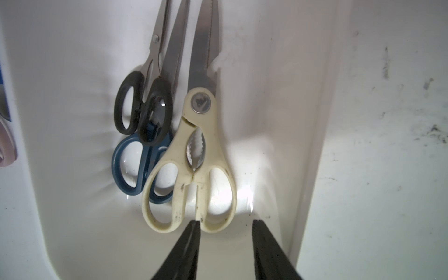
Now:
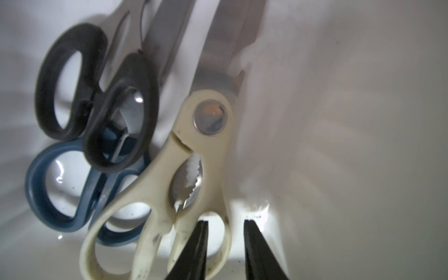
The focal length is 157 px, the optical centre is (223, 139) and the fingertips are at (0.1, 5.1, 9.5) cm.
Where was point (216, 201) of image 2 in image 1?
[217, 158]
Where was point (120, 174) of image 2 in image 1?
[158, 150]
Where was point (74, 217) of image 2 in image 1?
[136, 186]
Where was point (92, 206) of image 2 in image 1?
[145, 176]
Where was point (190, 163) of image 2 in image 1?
[196, 134]
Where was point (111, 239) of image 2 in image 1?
[160, 199]
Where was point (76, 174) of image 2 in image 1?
[134, 160]
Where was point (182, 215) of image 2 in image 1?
[197, 170]
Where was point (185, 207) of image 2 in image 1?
[198, 166]
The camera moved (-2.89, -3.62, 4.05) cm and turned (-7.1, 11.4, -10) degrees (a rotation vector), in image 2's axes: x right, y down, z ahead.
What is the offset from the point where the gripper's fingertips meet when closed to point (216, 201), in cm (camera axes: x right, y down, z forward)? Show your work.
Same point in image 1: (217, 158)
Lens distortion: small
With the camera's turn undone = (217, 158) rotated by (7.1, -11.4, 10) degrees = (184, 135)
Parallax in y = 135 − 201 = -66 px
Pixels from centre = 135 − 139 = -4 px
Depth = (focal length × move down − pixels from centre × move ahead) / parallax = (157 × (-3.62) − (-4) × 4.05) / (-66) = (-568.34 − (-16.2)) / (-66) = -552.14 / (-66) = 8.4 cm
Right of the camera ≈ -0.4 cm
Down from the camera ≈ 3.1 cm
Offset = (right, down, depth) − fingertips = (-0.4, 3.1, 8.4) − (0.1, 5.1, 9.5) = (-0.5, -2.0, -1.1) cm
Between the fingers? no
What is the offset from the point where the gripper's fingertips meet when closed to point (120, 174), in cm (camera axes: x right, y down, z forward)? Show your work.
Same point in image 1: (158, 150)
Lens distortion: small
With the camera's turn undone = (158, 150) rotated by (7.1, -11.4, 10) degrees = (118, 115)
Parallax in y = 115 − 174 = -59 px
Pixels from centre = 115 − 139 = -24 px
Depth = (focal length × move down − pixels from centre × move ahead) / parallax = (157 × (-3.62) − (-24) × 4.05) / (-59) = (-568.34 − (-97.2)) / (-59) = -471.14 / (-59) = 8.0 cm
Right of the camera = (x − centre x) × depth / focal length = (120 − 223) × 8.0 / 157 = -5.2 cm
Down from the camera = (y − centre y) × depth / focal length = (174 − 139) × 8.0 / 157 = 1.8 cm
Offset = (right, down, depth) − fingertips = (-5.2, 1.8, 8.0) − (0.1, 5.1, 9.5) = (-5.3, -3.3, -1.5) cm
Between the fingers? no
